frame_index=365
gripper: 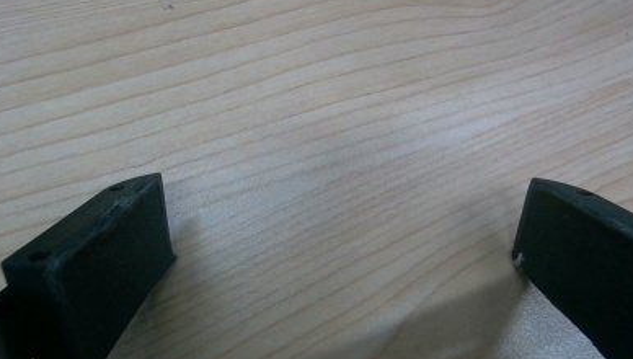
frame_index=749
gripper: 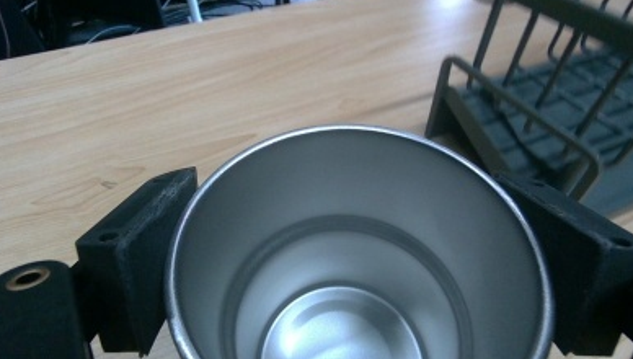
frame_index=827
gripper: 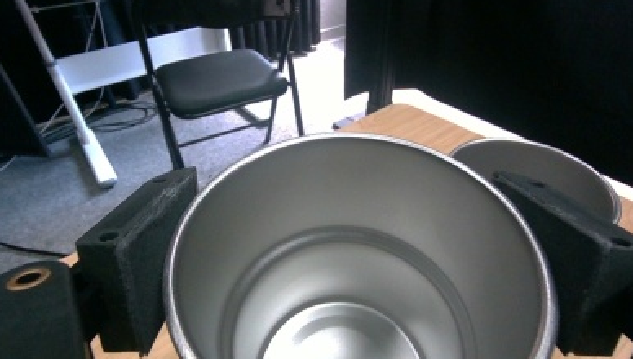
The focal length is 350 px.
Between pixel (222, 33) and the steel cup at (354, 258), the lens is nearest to the steel cup at (354, 258).
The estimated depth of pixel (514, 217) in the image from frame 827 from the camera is 0.078m.
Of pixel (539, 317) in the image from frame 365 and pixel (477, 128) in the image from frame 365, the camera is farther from pixel (477, 128) in the image from frame 365.
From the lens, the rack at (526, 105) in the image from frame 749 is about 0.150m away.
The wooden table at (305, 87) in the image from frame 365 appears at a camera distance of 0.122m.
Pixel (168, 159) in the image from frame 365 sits 0.110m from the camera.
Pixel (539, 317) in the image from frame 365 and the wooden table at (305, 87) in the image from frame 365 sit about 0.097m from each other.
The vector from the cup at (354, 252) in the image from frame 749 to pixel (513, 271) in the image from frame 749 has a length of 0.046m.
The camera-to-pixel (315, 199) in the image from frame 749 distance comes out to 0.101m.
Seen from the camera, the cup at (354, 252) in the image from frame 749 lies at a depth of 0.112m.
